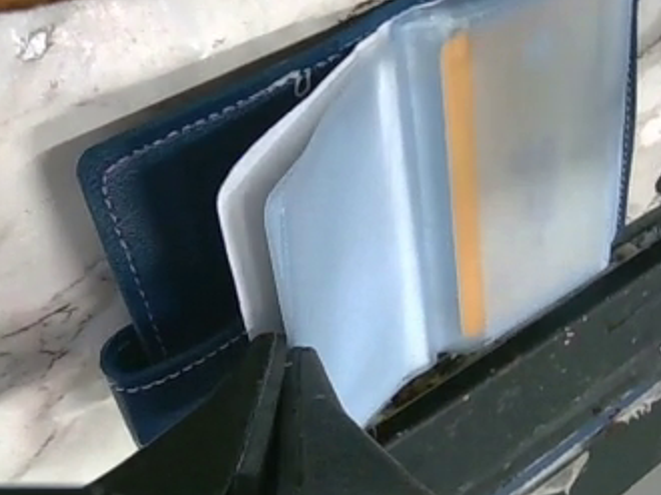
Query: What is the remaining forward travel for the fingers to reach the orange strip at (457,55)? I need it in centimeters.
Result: 6.0 cm from the fingertips.
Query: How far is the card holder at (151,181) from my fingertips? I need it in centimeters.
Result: Distance is 4.2 cm.
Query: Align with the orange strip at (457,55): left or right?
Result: That's right.
